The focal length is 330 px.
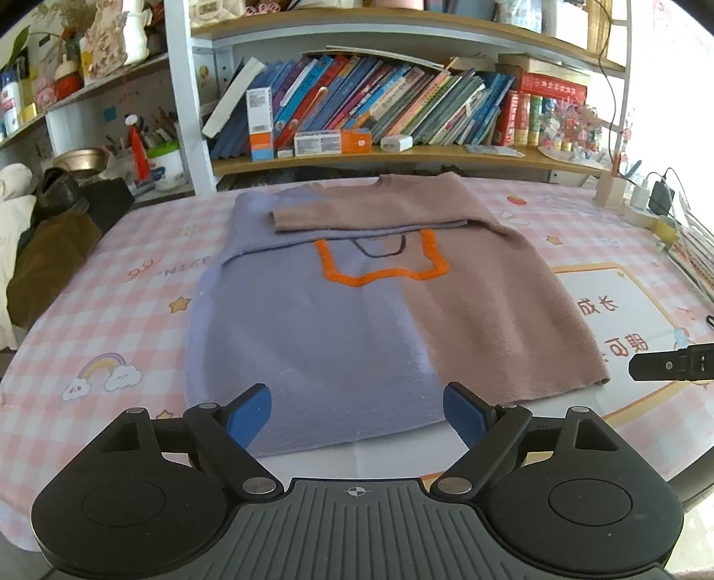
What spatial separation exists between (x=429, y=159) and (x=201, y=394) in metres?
0.574

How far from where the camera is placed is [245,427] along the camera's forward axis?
105mm

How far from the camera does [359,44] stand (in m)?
0.611

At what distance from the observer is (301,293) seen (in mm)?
315

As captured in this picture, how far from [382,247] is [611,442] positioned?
0.323m

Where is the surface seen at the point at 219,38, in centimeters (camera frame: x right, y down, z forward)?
(-28.3, -54.8, 46.7)

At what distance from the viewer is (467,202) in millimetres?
430

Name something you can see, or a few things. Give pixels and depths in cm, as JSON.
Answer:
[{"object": "pink checked tablecloth", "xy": [134, 286], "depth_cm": 35.3}, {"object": "bookshelf", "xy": [379, 156], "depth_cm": 58.6}, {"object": "two-tone sweater", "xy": [357, 312], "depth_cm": 29.2}]

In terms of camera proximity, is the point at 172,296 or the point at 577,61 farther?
the point at 577,61

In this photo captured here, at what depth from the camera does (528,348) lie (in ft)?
0.835

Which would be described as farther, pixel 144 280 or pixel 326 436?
pixel 144 280

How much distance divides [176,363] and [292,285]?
0.442 feet

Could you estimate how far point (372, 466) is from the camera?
0.634 feet

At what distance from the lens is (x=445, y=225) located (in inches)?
15.74

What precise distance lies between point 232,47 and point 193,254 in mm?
611

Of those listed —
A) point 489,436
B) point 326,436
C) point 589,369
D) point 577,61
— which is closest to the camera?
point 489,436

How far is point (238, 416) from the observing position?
100 mm

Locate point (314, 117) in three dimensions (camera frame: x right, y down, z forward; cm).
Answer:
(-8.7, -37.7, 58.0)
